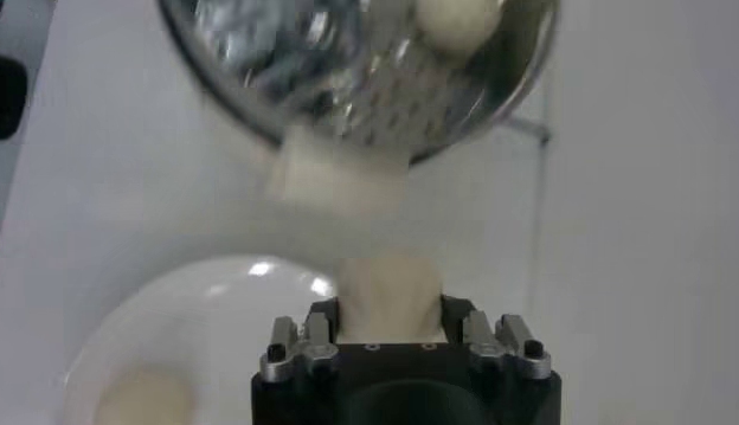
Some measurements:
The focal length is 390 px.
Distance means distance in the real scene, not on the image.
1. Distance of the spot at pixel (481, 283) relative to the spot at pixel (148, 409)?
398 mm.
2. Which is at less depth: the spot at pixel (481, 283) or the spot at pixel (353, 115)?
The spot at pixel (353, 115).
3. Determine the distance from the spot at pixel (353, 115) to the spot at pixel (159, 17).
271 mm.
4. How far does the camera sit from the spot at pixel (718, 307)?
647 mm.
5. How far away does the spot at pixel (275, 57) sit from the point where this was shot?
297 mm.
6. Who is nearer to the camera, the spot at pixel (148, 409) or the spot at pixel (585, 109)?
The spot at pixel (148, 409).
7. depth of the spot at pixel (159, 17)
420 mm.
8. What's the as-the-crow-flies distance from the spot at pixel (275, 57) to the spot at pixel (718, 307)?
796 mm.
